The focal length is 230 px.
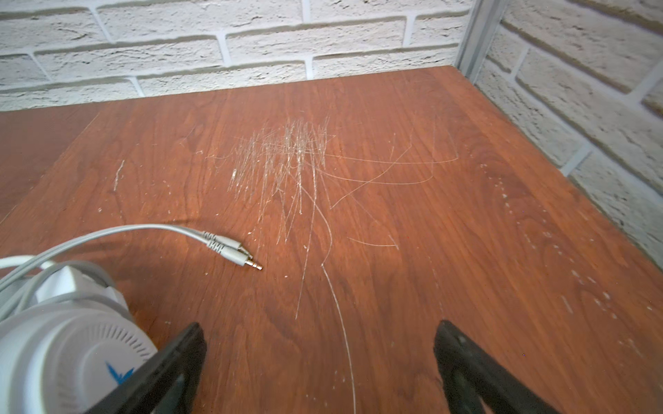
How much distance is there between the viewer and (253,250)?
20.9 cm

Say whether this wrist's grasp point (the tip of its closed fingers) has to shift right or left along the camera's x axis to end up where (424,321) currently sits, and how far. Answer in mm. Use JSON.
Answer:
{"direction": "right", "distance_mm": 77}

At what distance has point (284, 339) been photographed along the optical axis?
164 mm

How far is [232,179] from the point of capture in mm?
265

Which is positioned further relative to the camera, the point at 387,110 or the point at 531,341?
the point at 387,110

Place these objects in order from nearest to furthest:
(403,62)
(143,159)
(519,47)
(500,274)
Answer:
(500,274) → (143,159) → (519,47) → (403,62)

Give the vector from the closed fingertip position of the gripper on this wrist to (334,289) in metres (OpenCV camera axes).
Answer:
(0.014, 0.015, 0.089)

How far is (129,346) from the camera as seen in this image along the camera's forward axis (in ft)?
0.397

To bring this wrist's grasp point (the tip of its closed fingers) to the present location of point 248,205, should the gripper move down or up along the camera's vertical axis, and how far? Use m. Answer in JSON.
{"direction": "up", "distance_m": 0.047}

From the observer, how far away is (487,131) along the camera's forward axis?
28.7 centimetres

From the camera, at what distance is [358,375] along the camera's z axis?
15.0 cm

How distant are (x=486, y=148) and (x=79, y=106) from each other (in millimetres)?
618

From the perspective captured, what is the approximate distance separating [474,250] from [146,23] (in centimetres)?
52.4

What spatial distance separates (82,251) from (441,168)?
367mm

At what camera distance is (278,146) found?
29.5 centimetres

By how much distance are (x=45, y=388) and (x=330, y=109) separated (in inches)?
13.31

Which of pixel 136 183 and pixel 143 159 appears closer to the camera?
pixel 136 183

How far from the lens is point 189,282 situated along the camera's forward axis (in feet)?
0.636

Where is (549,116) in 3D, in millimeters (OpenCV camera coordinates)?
(298, -103, 298)

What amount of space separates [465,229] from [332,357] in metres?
0.153

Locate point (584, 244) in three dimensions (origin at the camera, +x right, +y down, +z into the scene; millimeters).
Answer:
(222, 33, 194)

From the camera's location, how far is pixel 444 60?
43.0 centimetres

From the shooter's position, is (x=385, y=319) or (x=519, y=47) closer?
(x=385, y=319)

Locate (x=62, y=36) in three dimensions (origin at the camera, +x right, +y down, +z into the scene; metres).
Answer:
(-0.400, -0.244, 0.364)

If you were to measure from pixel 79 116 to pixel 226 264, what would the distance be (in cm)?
39.3

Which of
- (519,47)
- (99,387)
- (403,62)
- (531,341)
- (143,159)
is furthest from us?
(403,62)

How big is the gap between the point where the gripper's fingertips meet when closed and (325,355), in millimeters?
79
